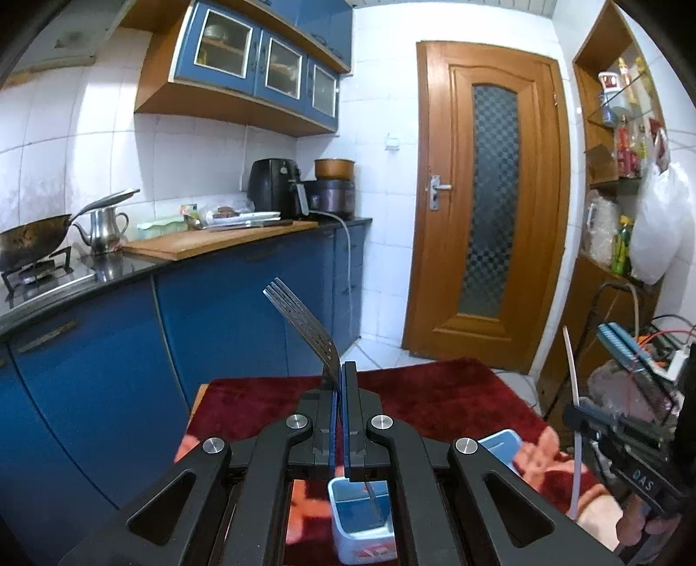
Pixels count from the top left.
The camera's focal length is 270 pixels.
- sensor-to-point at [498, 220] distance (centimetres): 116.8
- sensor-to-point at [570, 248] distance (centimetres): 101.9
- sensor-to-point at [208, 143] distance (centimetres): 96.6
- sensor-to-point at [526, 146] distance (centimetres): 97.1
